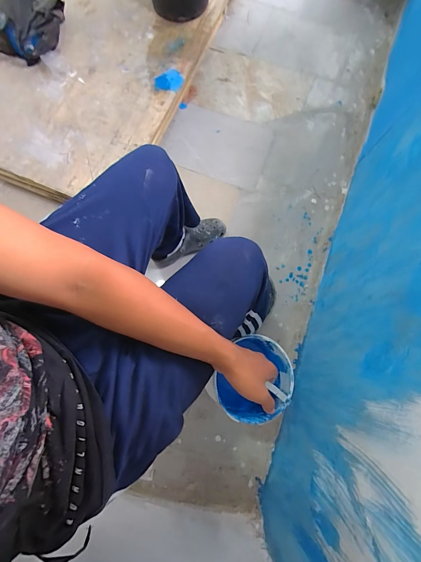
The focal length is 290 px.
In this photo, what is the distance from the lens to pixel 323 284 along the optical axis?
3.177ft

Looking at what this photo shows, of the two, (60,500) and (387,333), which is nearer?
(60,500)

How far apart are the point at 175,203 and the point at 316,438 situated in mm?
613

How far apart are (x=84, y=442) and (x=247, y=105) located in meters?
1.274

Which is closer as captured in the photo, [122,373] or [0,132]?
[122,373]

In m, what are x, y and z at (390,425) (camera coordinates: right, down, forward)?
(0.276, 0.220, 0.471)

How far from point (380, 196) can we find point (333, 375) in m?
0.482

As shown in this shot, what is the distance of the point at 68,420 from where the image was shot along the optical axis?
14.22 inches

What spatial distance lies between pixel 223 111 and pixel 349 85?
19.83 inches

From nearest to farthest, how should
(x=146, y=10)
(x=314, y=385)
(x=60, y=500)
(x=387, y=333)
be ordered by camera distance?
(x=60, y=500) → (x=387, y=333) → (x=314, y=385) → (x=146, y=10)

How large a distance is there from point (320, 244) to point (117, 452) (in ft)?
2.948

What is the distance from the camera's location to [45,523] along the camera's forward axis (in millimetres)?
351

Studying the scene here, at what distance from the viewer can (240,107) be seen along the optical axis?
1.169 m

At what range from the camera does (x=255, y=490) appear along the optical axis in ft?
2.867

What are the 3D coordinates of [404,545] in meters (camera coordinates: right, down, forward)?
(0.238, 0.324, 0.385)

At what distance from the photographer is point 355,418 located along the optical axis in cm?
56.3

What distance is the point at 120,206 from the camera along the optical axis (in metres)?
0.469

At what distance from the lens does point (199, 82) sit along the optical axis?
1.165 meters

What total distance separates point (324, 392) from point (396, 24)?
1474 millimetres

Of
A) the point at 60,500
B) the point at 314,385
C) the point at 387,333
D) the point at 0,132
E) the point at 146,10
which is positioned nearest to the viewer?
the point at 60,500

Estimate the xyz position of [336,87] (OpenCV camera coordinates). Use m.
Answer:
(0.512, -0.789, 1.144)

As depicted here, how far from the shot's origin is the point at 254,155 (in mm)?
1083

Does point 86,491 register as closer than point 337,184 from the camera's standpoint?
Yes
